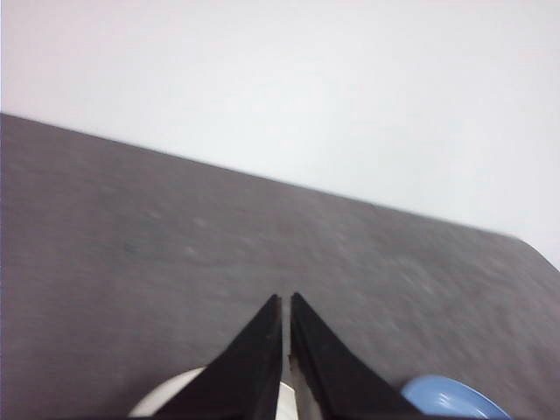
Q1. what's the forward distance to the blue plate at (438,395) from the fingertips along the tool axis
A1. About 26.4 centimetres, forward only.

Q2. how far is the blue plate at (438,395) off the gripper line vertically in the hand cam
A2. Moving 30.3 centimetres down aligns it.

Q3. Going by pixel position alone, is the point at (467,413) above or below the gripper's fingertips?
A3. In the picture, the point at (467,413) is below the gripper's fingertips.

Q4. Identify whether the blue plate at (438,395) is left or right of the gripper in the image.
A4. Right, as far as I can tell.

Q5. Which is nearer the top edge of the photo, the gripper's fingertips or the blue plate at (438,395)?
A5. The gripper's fingertips are closer to the top edge than the blue plate at (438,395).

